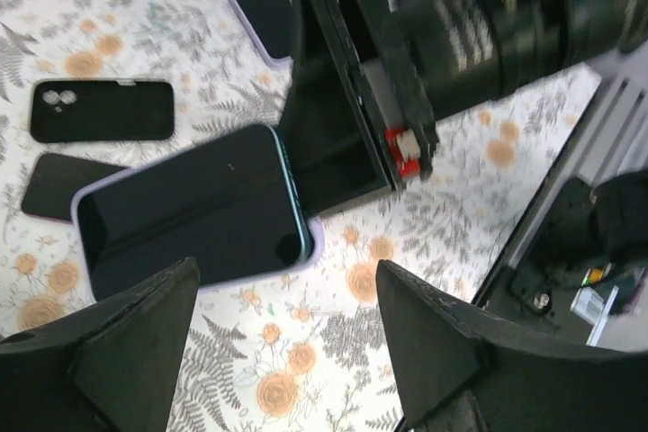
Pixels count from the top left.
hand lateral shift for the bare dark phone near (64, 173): 0.23 m left
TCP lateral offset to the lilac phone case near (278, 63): 0.01 m left
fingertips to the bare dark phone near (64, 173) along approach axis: 0.21 m
